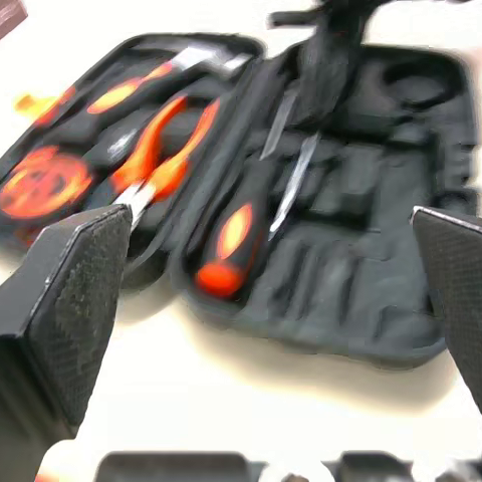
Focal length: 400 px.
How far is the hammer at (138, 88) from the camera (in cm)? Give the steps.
Physical span ≈ 15.7 cm
Edges: (52, 131), (223, 48)
Span in pixels = sqrt((223 - 52)^2 + (131 - 48)^2) = 190 px
Distance = focal length * physical span / span in pixels = 400 * 15.7 / 190 = 33.1 cm
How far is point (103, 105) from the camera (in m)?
0.301
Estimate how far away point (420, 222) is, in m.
0.098
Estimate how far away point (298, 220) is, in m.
0.237
